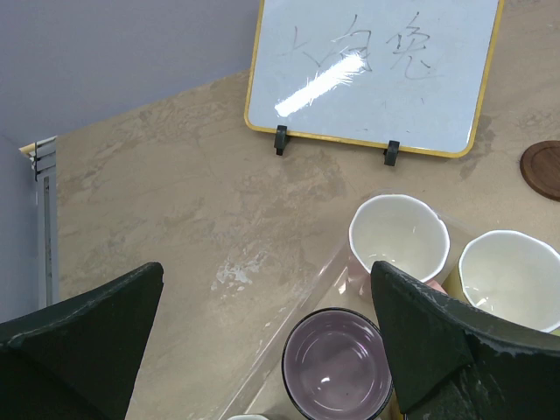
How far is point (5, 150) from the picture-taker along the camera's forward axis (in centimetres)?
52.5

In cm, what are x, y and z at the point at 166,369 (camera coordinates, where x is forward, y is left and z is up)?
(36.3, 12.7, -16.8)

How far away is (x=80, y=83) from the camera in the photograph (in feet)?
1.692

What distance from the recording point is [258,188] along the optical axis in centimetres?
46.0

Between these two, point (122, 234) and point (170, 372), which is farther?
point (122, 234)

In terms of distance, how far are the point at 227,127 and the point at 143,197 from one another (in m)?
0.162

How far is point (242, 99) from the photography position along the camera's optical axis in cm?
54.6

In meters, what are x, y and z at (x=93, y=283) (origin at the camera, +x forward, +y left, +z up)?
(0.422, 0.239, -0.089)

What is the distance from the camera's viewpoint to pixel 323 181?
0.453 meters

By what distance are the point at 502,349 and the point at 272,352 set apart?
12.81 inches

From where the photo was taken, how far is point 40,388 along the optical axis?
73 millimetres

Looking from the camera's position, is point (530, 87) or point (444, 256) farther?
point (530, 87)

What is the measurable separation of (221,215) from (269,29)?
26.1cm

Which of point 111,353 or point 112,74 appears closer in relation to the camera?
point 111,353

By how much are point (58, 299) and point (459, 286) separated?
0.454 metres

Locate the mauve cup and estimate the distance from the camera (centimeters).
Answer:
[338,363], 29.3 centimeters

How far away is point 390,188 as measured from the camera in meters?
0.436

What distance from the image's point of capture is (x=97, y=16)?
1.489 feet
